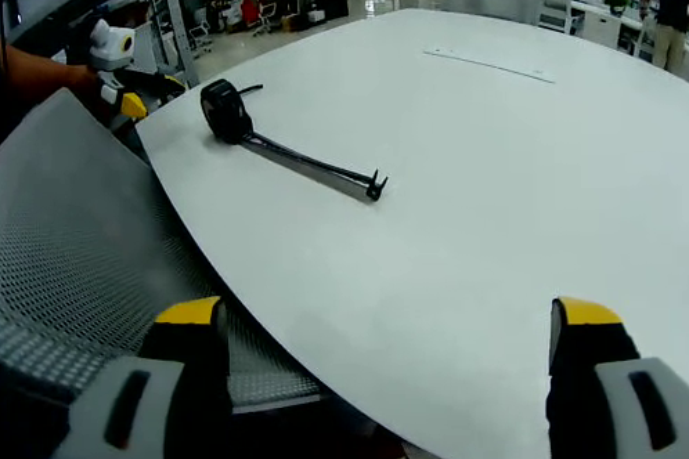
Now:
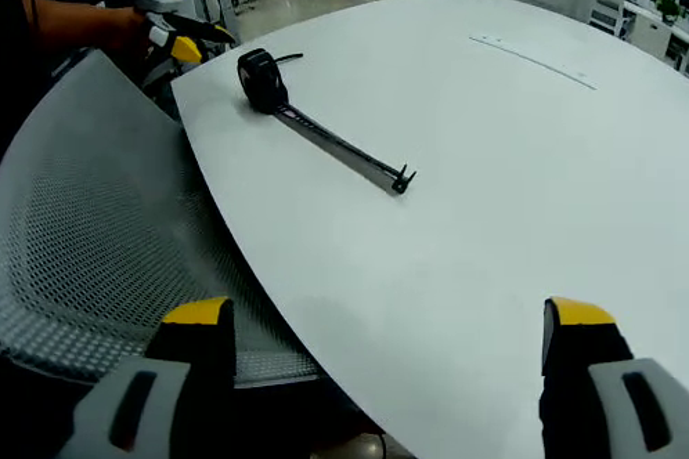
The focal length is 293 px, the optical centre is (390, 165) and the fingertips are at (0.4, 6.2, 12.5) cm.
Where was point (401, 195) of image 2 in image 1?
[376, 202]
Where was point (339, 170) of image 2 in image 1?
[311, 187]
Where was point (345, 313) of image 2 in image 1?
[337, 325]
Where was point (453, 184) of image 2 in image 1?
[426, 186]
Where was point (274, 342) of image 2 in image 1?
[270, 365]
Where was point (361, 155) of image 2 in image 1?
[330, 168]
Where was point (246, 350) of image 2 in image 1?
[241, 372]
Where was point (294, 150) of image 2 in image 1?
[263, 174]
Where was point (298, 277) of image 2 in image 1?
[283, 296]
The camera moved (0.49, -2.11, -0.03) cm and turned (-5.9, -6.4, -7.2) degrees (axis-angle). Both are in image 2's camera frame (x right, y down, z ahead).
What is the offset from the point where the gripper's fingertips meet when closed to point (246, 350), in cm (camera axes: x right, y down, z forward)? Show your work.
In image 1: (241, 372)
Lens distortion: large, but it has little effect on this depth
Corrected for the turn = (241, 372) rotated by (5.9, 6.4, 7.2) degrees = (267, 305)
Disparity in y = 305 − 350 = -45 px
Pixels from centre = 305 − 165 = 140 px
Depth = (focal length × move down − pixels from centre × move ahead) ÷ disparity = (293 × (-2.11) − 140 × (-0.03)) ÷ (-45) = (-618.23 − (-4.2)) ÷ (-45) = -614.03 ÷ (-45) = 13.6 cm
Right of the camera ≈ -8.7 cm
Down from the camera ≈ 11.2 cm
From the fingertips = (right, down, depth) − fingertips = (-8.7, 11.2, 13.6) − (0.4, 6.2, 12.5) = (-9.1, 5.0, 1.1) cm
Between the fingers? no
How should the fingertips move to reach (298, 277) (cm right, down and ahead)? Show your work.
In image 1: (283, 296)
Lens distortion: too large to triangulate
Estimated depth ≈ 22.3 cm
Right of the camera ≈ -7.7 cm
Down from the camera ≈ 9.3 cm
From the fingertips = (right, down, depth) − fingertips = (-7.7, 9.3, 22.3) − (0.4, 6.2, 12.5) = (-8.1, 3.1, 9.8) cm
Between the fingers? no
